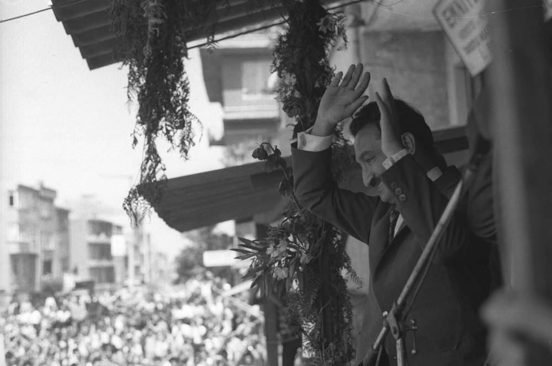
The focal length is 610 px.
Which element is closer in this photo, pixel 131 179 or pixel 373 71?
pixel 131 179

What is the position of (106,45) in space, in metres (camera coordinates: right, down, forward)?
(-0.80, -0.65, 2.86)

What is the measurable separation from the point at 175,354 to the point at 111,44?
30.0 ft

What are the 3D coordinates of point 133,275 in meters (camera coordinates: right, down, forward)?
(-6.44, 4.18, 27.61)

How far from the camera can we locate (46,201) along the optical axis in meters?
15.0

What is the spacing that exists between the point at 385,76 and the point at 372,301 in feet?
17.3

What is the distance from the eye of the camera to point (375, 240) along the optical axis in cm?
189

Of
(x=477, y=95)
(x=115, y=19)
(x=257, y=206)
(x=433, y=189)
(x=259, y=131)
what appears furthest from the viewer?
(x=259, y=131)

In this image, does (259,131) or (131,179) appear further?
(259,131)

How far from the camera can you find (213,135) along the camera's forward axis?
881 centimetres

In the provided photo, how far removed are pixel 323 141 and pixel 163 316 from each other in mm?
11769

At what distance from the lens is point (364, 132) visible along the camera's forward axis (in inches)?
76.3

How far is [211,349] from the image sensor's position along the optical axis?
11.3 m

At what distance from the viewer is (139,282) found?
24.9 meters

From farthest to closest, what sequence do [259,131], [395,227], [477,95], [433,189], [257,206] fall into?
[259,131]
[257,206]
[395,227]
[433,189]
[477,95]

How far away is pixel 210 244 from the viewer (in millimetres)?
22703

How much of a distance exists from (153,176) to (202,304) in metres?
10.8

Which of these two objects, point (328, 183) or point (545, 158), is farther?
point (328, 183)

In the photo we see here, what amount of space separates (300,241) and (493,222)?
1.14 meters

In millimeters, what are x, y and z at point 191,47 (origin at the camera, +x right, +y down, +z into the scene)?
(-395, -638, 2861)

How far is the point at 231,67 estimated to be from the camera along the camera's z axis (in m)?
23.3

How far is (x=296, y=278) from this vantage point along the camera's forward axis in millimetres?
2354

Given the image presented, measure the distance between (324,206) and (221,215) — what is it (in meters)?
3.50
